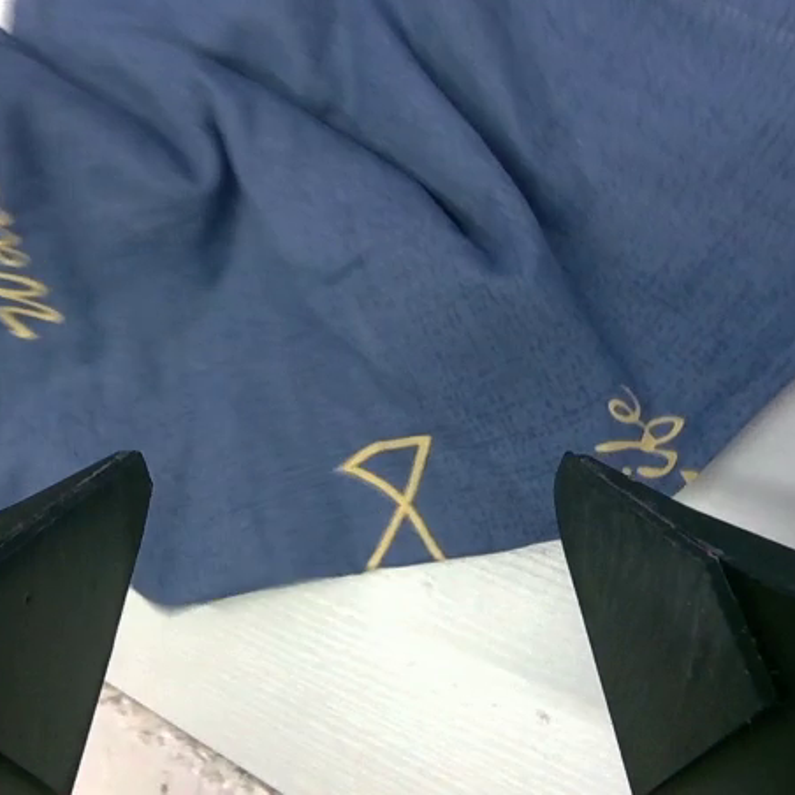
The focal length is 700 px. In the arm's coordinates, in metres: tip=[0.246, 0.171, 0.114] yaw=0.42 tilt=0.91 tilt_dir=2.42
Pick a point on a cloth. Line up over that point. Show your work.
Cloth: pixel (373, 248)
Going straight down, the gripper lands at: (499, 411)
Gap right in the image ≈ -0.049 m
Gap up in the image ≈ 0.060 m
Image right, in the arm's axes = (cos(yaw), sin(yaw)) = (cos(0.42), sin(0.42)) = (0.913, 0.408)
Image up, in the arm's axes = (-sin(yaw), cos(yaw)) = (-0.408, 0.913)
Move = gap right * image right + gap up * image up = -0.049 * (0.913, 0.408) + 0.060 * (-0.408, 0.913) = (-0.069, 0.035) m
Goal = tip + move = (0.246, 0.171) + (-0.069, 0.035) = (0.177, 0.206) m
Distance to move = sqrt((-0.069)^2 + 0.035^2) = 0.077 m
Lined up before the move (within 0.02 m)? 0.077 >= 0.02, so no
